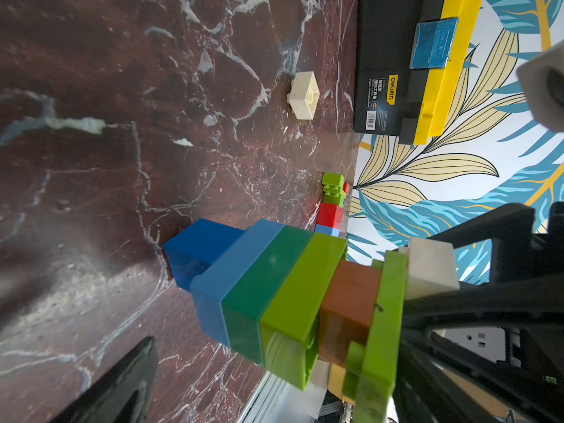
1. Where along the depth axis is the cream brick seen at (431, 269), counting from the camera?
0.119 m.
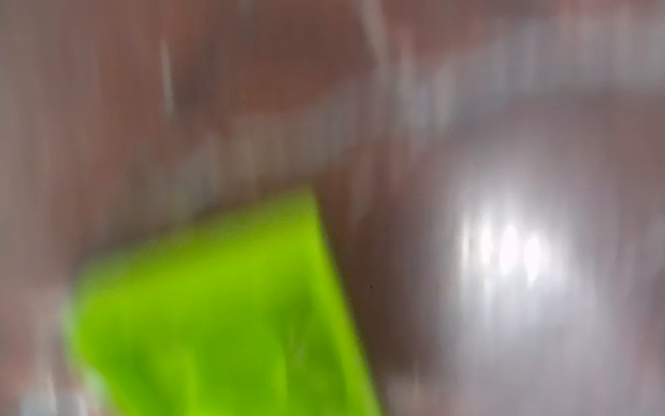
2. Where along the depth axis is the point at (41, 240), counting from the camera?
0.067 m.
